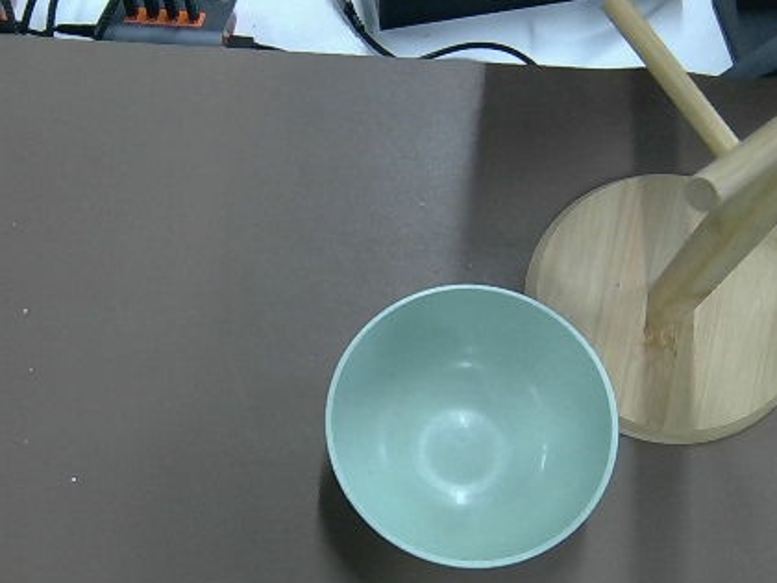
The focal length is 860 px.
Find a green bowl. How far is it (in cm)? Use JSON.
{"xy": [474, 428], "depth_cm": 44.1}
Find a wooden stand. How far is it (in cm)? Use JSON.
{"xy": [676, 272], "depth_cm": 40.7}
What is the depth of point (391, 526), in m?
0.392
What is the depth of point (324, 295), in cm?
47.6
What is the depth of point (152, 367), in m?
0.469
